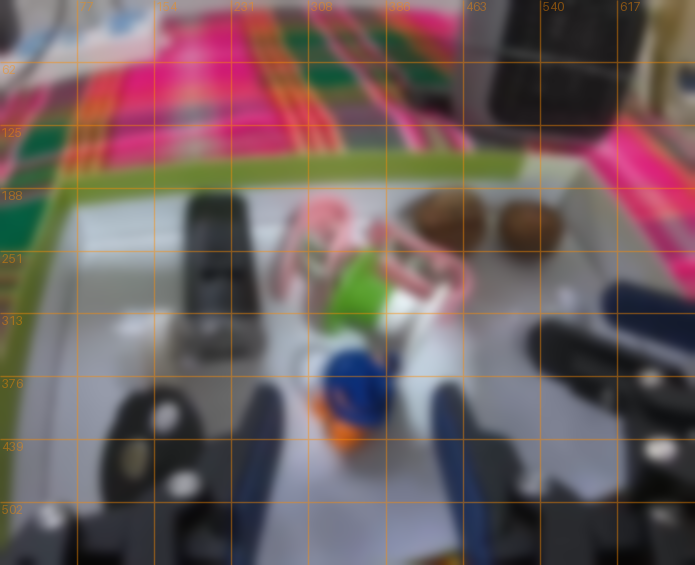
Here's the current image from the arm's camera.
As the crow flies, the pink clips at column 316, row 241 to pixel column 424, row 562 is 12 centimetres.
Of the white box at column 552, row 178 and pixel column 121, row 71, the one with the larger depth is pixel column 121, row 71.
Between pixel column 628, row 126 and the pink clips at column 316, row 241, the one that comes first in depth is the pink clips at column 316, row 241.
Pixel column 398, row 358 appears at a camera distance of 14 centimetres.
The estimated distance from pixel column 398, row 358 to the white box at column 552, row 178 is 13 centimetres.
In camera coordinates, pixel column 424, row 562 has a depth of 11 centimetres.
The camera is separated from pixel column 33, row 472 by 11 centimetres.
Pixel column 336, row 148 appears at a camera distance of 24 centimetres.
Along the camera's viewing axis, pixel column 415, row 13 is 43 centimetres out.
